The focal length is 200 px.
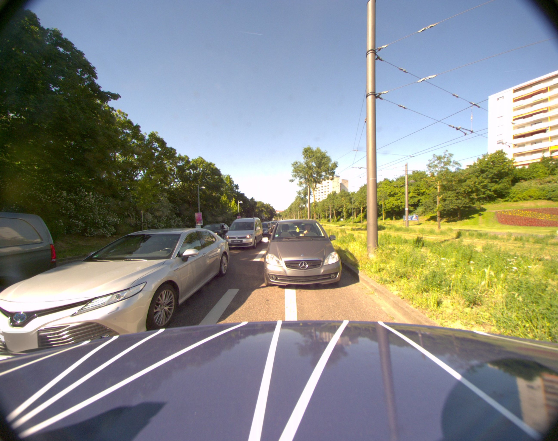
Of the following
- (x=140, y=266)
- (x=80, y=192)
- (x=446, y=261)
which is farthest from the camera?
(x=80, y=192)

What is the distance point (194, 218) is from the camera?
28794mm

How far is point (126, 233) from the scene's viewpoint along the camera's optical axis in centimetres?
1692

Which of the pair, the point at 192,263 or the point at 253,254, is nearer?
the point at 192,263

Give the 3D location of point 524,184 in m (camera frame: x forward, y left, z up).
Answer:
(34.65, -43.15, 6.78)

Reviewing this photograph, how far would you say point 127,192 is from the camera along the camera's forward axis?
21365mm

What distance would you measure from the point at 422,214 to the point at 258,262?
162ft

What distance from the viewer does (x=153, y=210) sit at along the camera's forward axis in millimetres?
22727

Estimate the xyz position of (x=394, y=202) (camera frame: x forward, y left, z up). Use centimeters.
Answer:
(4601, -2685, 463)

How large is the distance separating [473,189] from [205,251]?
44442mm

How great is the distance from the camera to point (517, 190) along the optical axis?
33.8 m

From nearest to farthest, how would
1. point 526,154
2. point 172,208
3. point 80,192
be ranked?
point 80,192 < point 172,208 < point 526,154

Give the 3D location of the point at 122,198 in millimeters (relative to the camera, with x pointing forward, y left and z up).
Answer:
(19627, 15763, 2391)

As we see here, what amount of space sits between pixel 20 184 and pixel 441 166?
32.6 m

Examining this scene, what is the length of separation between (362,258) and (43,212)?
60.8ft

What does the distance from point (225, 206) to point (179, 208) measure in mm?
12023

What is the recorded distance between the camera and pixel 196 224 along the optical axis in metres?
24.9

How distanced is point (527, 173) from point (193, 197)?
59.8m

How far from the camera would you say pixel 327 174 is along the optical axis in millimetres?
17014

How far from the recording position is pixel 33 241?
3688 millimetres

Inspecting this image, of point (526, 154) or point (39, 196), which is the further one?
point (526, 154)

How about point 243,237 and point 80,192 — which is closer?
point 243,237

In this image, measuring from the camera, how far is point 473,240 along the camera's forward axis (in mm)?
13112
